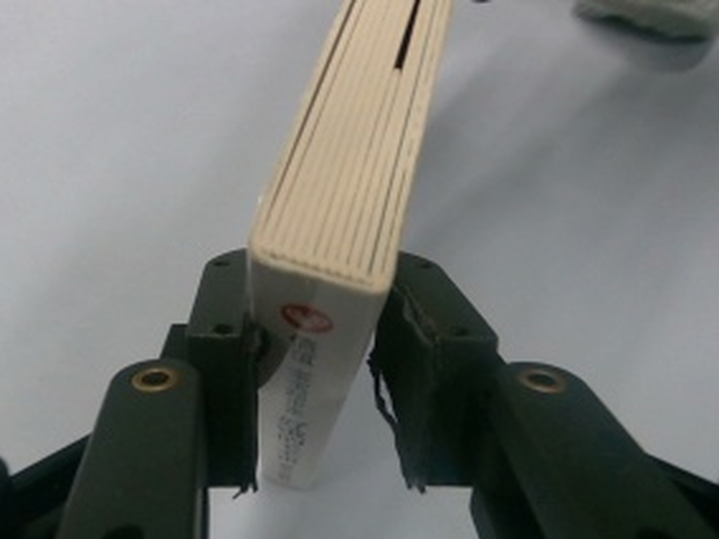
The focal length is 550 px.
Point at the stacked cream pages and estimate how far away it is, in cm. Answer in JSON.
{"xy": [368, 153], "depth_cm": 8.7}
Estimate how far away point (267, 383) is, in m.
0.103
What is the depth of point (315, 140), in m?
0.088
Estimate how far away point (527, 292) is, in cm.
20.6
